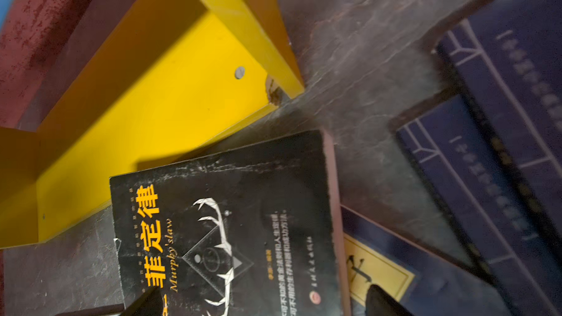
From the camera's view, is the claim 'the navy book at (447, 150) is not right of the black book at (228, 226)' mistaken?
yes

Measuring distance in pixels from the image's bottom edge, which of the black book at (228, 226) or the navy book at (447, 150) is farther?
the navy book

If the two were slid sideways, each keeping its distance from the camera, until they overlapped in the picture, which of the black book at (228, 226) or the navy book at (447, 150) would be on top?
the navy book

